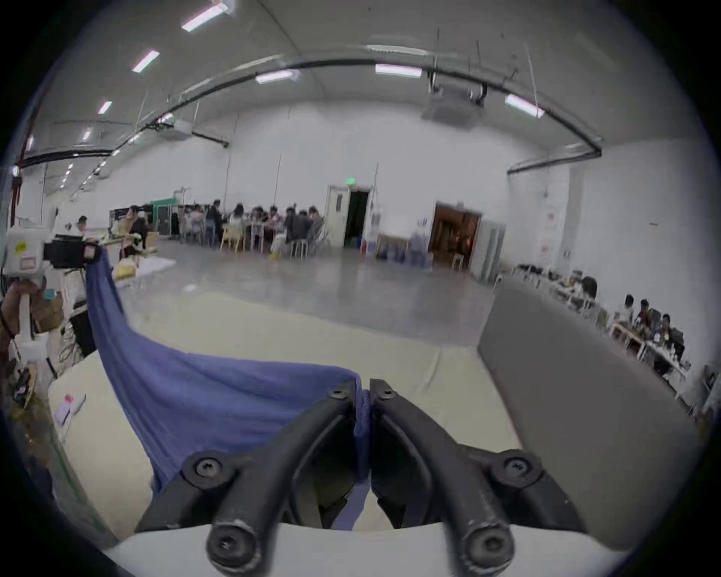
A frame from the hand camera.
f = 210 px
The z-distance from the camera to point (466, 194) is 590 cm.
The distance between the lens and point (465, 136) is 526 cm.
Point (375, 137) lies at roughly 573 cm from the camera.
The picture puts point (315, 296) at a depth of 300 cm.
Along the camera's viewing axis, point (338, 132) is 579 cm out.
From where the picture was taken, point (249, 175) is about 652 cm away.
